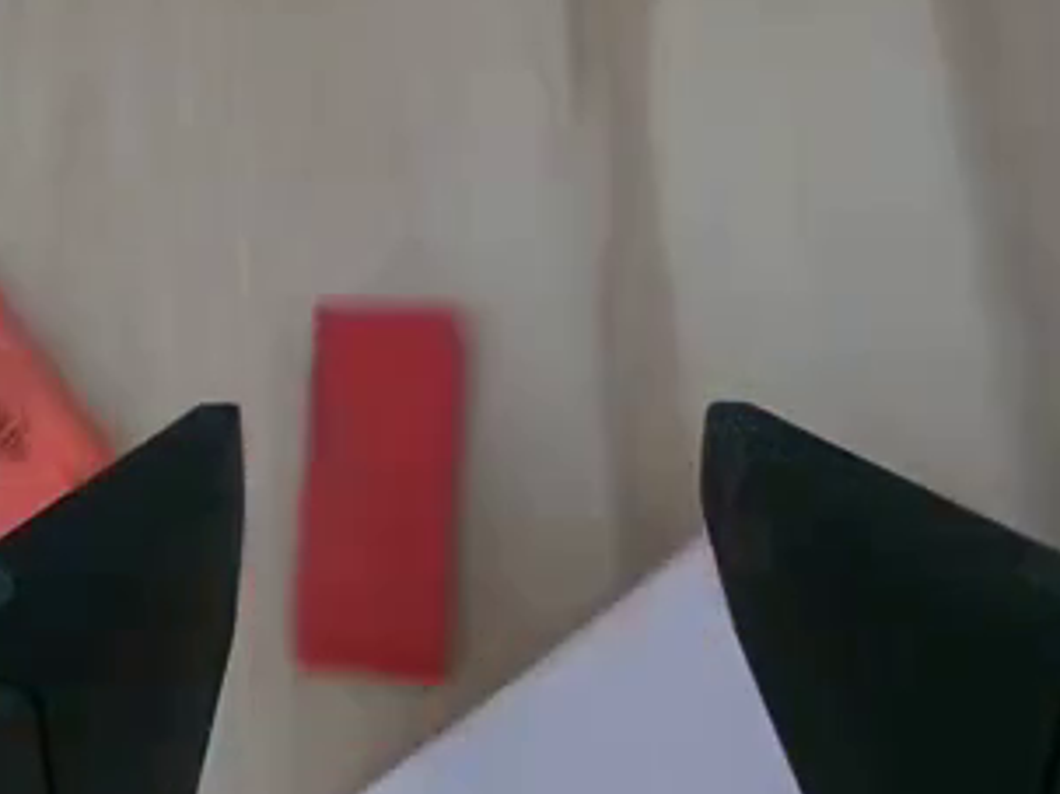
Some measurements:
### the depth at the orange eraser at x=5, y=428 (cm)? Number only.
16.7

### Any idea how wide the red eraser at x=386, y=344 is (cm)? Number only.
2.1

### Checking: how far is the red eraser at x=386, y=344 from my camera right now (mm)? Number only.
157

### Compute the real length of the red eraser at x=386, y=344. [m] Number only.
0.050

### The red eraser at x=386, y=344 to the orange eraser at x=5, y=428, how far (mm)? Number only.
58

